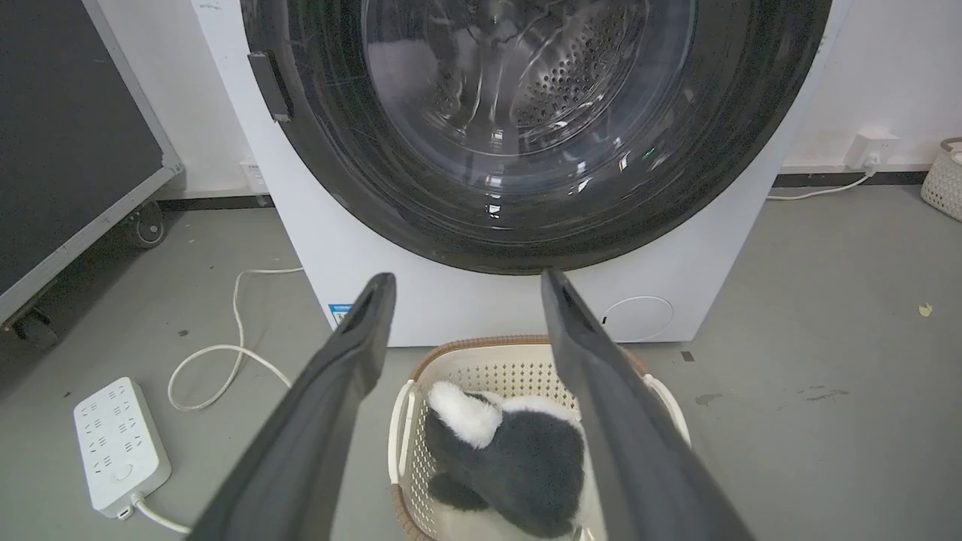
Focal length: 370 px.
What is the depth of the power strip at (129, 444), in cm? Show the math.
Physical size ≈ 11.4 cm
Edge pixels: (83, 463), (158, 434)
Size in pixels = sqrt((158 - 83)^2 + (463 - 434)^2) = 80 px
Distance from the camera = focal length * physical size / size in pixels = 370 * 11.4 / 80 = 52.7 cm
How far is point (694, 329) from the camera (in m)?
0.598
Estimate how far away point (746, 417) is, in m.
0.543
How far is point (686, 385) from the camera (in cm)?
59.1
